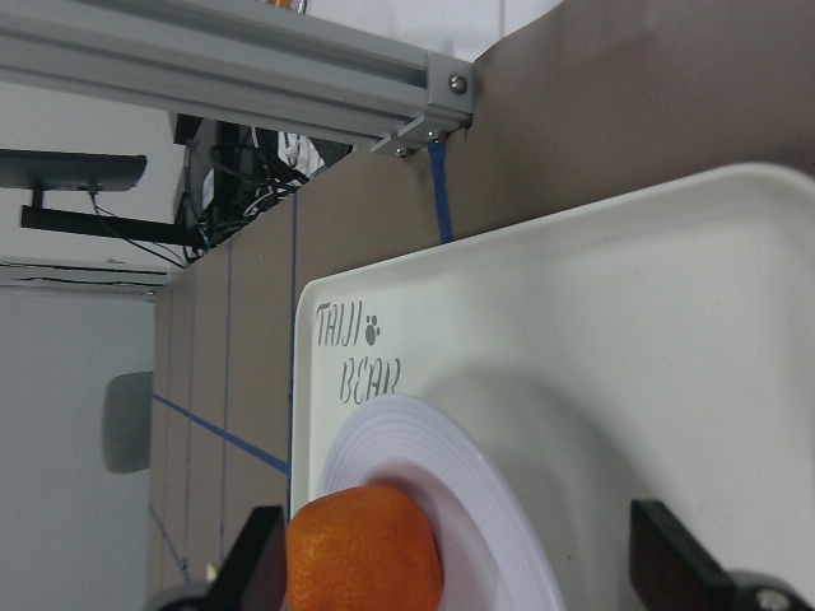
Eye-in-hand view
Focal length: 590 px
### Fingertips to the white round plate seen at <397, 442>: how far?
4.4 inches

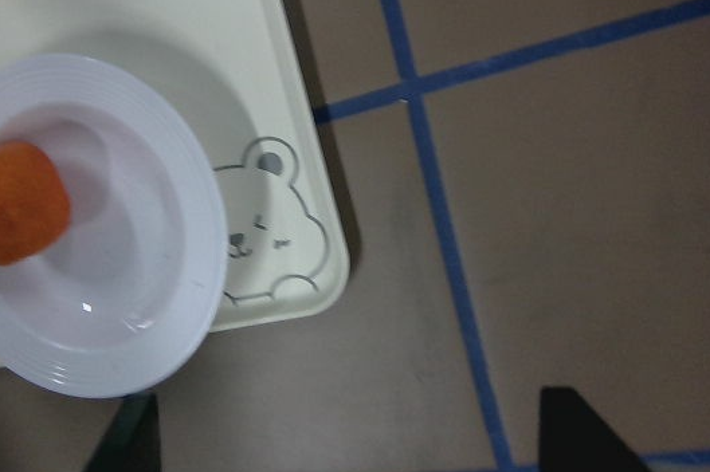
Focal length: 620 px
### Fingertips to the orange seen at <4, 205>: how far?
11.1 inches

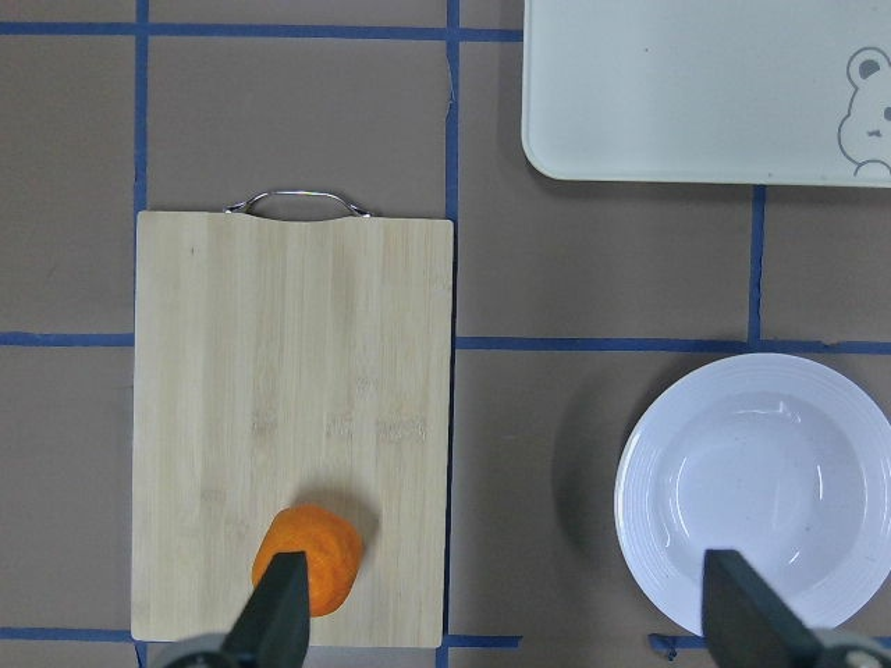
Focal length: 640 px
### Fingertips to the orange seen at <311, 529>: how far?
12.8 inches

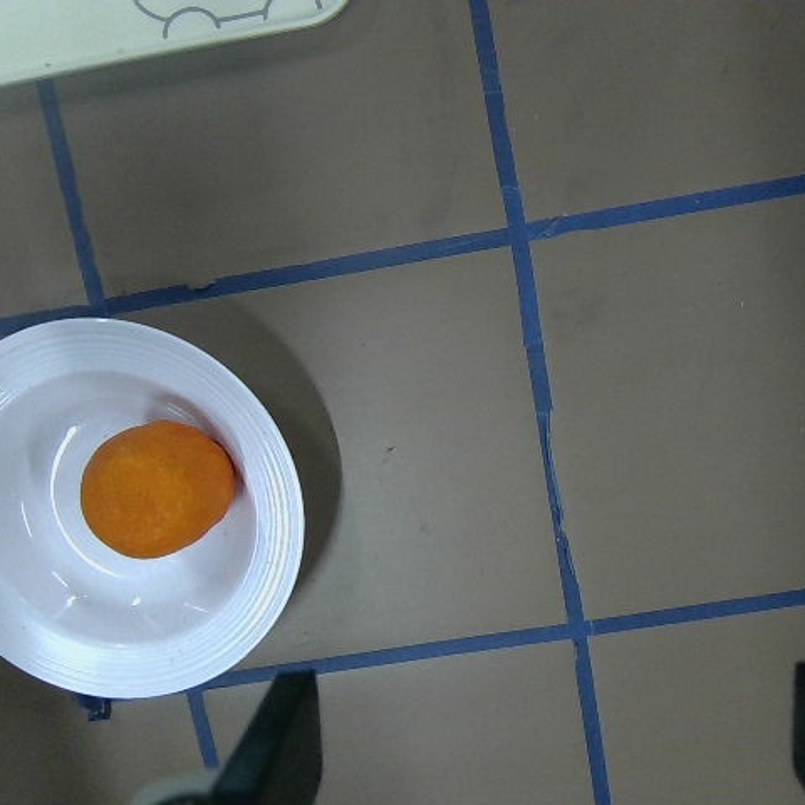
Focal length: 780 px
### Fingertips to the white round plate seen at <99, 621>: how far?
15.8 inches

